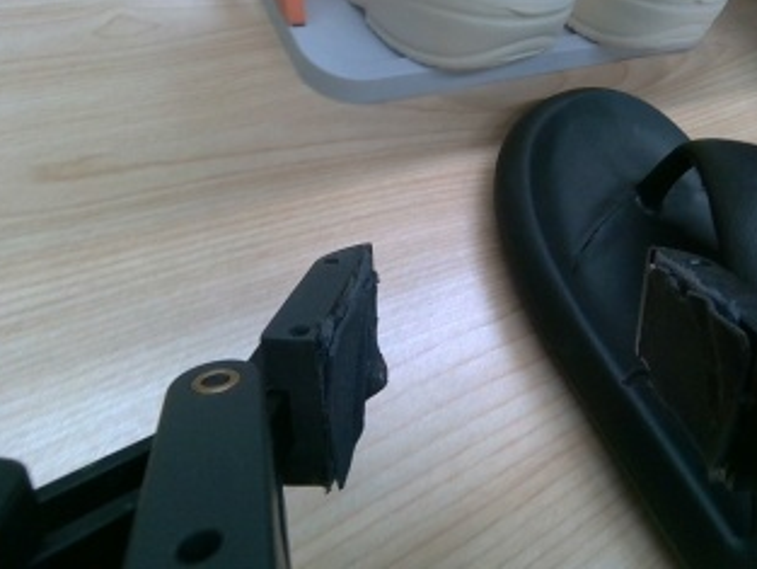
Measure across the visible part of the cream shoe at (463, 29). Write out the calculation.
True size: about 7.6 cm
Edge pixels: (371, 29), (562, 29)
Apparent size = 562 - 371 = 191 px
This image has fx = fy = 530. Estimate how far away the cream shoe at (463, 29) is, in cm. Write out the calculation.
Depth = focal length * true size / apparent size = 530 * 7.6 / 191 = 21.1 cm
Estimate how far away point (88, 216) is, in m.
0.156
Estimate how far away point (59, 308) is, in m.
0.143
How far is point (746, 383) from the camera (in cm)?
7.4
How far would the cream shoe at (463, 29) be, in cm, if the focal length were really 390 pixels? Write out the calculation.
Depth = focal length * true size / apparent size = 390 * 7.6 / 191 = 15.5 cm
